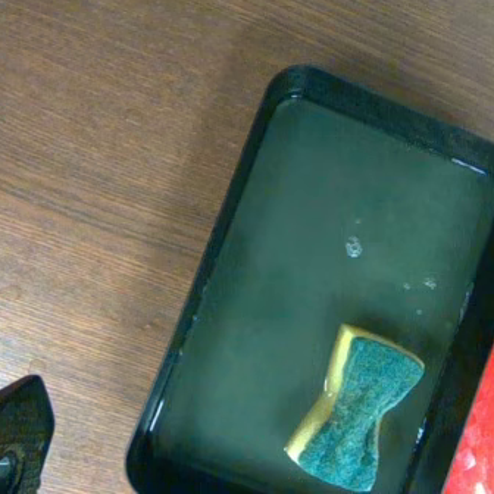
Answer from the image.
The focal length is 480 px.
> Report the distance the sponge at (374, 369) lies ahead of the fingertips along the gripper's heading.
About 159 mm along the axis.
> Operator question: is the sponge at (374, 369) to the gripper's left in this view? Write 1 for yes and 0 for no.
0
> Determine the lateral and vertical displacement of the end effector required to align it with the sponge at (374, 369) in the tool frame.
Shift 53 mm right and 137 mm down.
